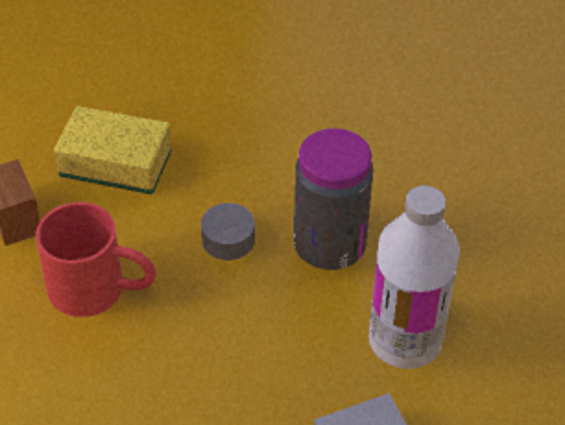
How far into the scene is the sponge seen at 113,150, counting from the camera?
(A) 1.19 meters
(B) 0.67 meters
(A)
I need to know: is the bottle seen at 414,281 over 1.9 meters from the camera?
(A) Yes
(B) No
(B)
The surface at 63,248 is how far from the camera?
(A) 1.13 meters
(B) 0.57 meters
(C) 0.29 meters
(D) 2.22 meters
(A)
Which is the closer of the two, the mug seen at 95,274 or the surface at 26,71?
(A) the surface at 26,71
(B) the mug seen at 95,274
(B)
